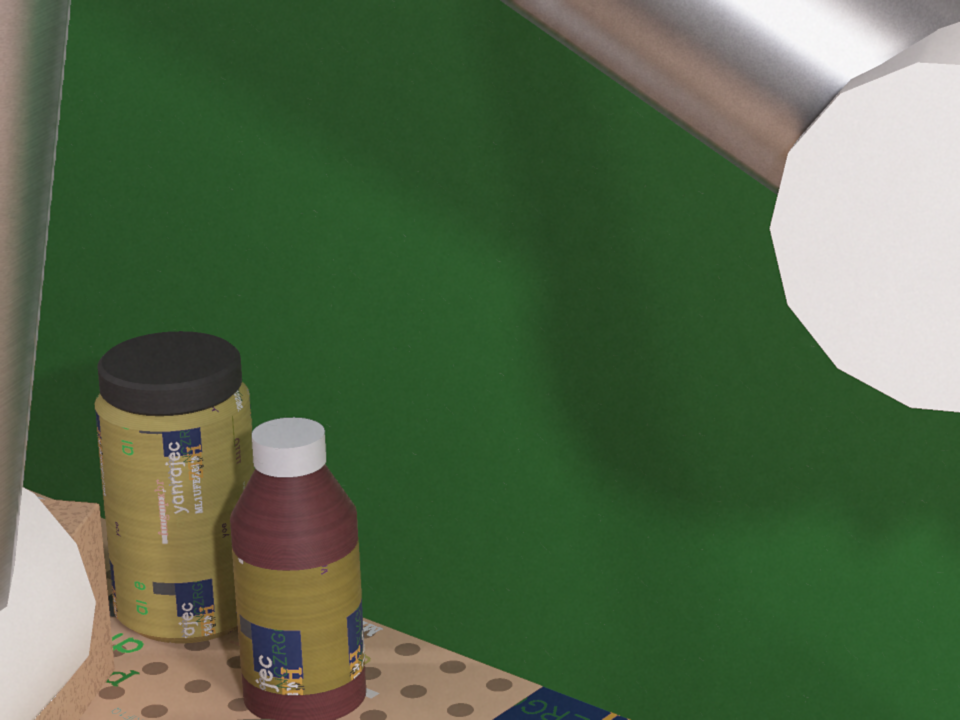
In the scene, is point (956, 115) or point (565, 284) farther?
point (565, 284)

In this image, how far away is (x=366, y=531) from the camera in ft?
4.83

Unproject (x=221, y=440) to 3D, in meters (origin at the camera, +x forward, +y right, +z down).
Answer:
(1.219, -0.112, 0.035)

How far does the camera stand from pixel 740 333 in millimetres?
1264

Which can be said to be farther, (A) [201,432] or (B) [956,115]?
(A) [201,432]

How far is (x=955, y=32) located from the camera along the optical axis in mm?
740

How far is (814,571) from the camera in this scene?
4.206 ft

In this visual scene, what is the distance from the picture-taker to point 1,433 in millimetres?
864

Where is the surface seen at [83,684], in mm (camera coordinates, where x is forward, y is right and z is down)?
(1198, -169, 138)

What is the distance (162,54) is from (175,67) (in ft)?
0.03

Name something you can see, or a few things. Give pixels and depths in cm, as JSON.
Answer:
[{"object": "jar", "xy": [173, 480], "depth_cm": 121.7}]

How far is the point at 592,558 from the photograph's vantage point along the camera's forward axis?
1370mm

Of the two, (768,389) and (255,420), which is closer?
(768,389)

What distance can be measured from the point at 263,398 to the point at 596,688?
0.791ft

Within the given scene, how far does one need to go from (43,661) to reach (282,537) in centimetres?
24.0

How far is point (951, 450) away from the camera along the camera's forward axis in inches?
47.62

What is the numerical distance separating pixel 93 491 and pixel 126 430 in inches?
16.01

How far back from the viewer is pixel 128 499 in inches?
48.30
